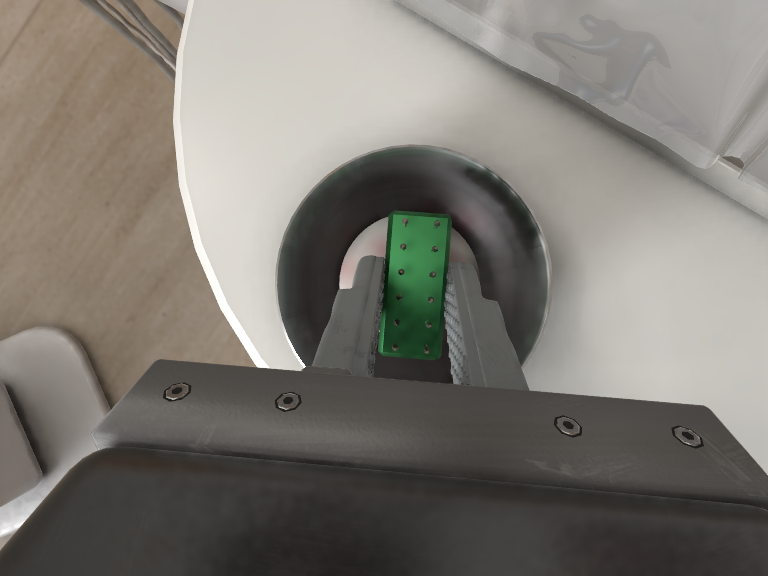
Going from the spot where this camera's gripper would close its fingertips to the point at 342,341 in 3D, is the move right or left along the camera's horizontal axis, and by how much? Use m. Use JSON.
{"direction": "left", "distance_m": 0.024}

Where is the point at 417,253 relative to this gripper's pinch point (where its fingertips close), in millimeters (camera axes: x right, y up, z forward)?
(1, 11, -7)

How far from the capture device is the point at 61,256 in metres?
1.04

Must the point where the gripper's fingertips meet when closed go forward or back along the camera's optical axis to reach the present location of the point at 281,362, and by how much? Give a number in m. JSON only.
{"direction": "forward", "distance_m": 0.052}

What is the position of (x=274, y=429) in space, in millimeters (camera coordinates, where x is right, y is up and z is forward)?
(-18, -24, 65)

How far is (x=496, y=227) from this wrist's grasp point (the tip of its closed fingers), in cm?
5.8

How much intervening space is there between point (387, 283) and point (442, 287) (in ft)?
0.07

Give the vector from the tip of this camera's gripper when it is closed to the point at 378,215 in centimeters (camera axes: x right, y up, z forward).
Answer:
(-1.6, 3.5, 4.4)

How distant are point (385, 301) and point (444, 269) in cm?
2.7

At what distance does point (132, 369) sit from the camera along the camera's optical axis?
103.3cm

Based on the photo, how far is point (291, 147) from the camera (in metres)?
0.21

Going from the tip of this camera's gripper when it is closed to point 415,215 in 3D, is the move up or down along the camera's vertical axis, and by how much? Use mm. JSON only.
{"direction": "up", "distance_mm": 26}

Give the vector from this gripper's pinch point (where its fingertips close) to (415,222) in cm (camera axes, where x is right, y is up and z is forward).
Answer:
(0.0, 2.3, -0.7)

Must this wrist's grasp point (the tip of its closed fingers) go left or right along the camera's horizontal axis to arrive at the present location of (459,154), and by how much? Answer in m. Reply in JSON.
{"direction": "right", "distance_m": 0.019}

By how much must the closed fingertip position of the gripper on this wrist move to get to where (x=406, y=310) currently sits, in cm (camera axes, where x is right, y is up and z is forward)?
(-0.4, -1.3, -0.7)

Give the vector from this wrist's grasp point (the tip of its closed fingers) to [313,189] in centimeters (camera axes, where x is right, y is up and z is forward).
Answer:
(-4.4, 3.9, 0.4)

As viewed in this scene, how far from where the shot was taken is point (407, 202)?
20.3 cm

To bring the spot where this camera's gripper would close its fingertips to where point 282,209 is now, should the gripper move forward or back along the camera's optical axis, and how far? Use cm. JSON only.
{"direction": "forward", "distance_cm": 5.1}

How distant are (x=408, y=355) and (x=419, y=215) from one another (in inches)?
2.25

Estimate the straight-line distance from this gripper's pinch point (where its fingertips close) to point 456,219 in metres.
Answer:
0.06
